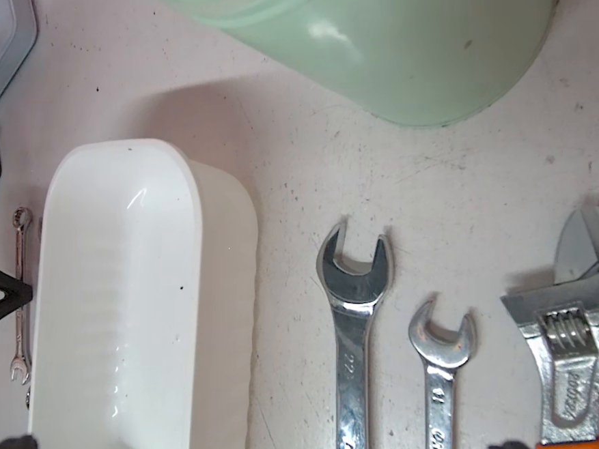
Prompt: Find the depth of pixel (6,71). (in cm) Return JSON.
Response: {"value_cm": 49}

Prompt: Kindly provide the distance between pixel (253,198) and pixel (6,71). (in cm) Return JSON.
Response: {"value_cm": 39}

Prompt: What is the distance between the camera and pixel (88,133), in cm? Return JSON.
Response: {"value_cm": 41}

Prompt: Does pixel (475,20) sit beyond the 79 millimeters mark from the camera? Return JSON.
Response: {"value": true}

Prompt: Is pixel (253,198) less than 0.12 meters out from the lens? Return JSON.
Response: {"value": false}

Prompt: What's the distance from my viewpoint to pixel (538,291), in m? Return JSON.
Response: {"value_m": 0.20}

